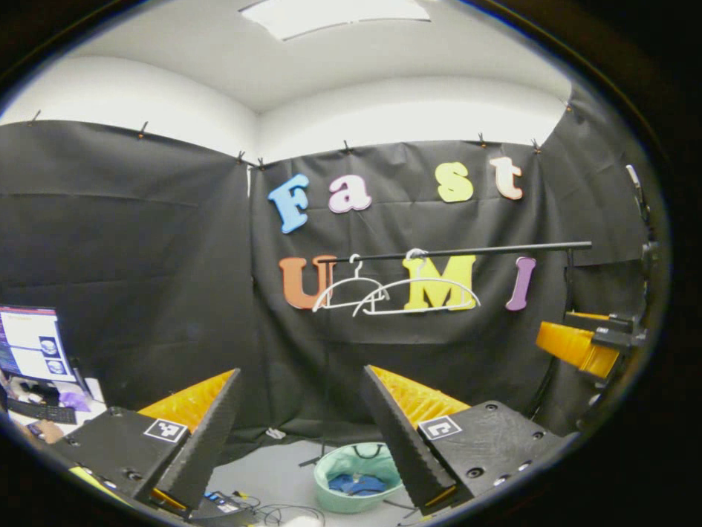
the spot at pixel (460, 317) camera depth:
89 centimetres
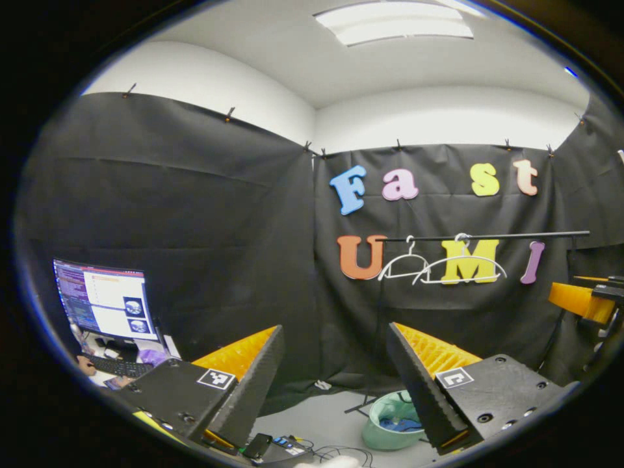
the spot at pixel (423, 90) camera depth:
140 centimetres
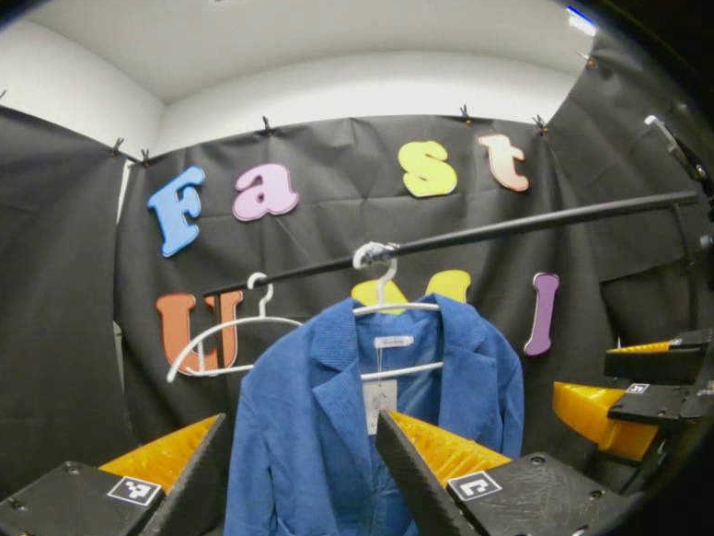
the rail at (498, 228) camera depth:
27 centimetres
